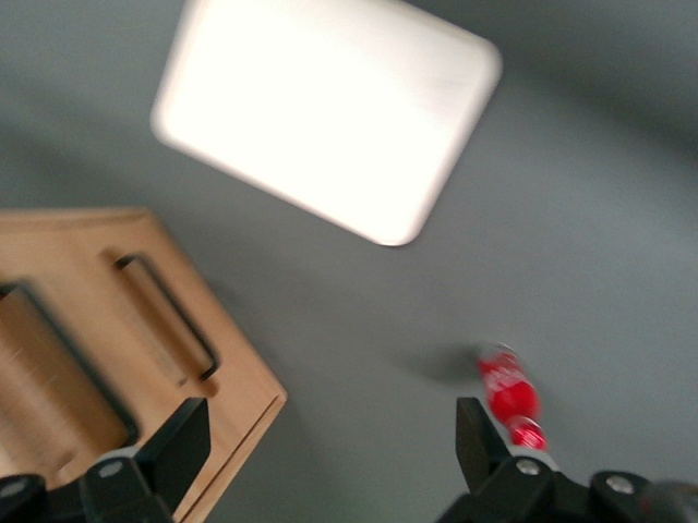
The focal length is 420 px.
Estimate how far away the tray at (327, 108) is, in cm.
55.3
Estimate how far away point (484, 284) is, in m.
0.54
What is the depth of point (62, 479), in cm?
29.5
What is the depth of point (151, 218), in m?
0.58
